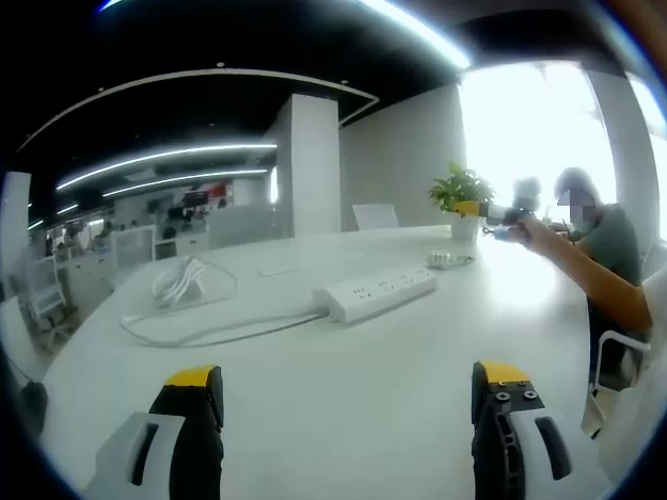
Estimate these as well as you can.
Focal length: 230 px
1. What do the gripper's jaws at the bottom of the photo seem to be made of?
They seem to be made mostly of plastic, with some metal screws.
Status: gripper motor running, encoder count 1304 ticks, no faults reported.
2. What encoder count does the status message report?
1304 ticks
3. The power strip located at x=382, y=293 vs the desk located at x=344, y=401: is the first one farther from the camera? Format: JSON
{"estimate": true}
4. Is the surface at x=426, y=111 located more distant from the camera compared to the surface at x=224, y=394? Format: JSON
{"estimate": true}
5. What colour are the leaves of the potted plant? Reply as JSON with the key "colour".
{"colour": "green"}
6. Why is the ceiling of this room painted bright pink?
It isn't pink; the ceiling is black.
7. Tell me the distance between the camera and the surface at x=284, y=105. (in m) A rough figure will do. Format: JSON
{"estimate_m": 2.8}
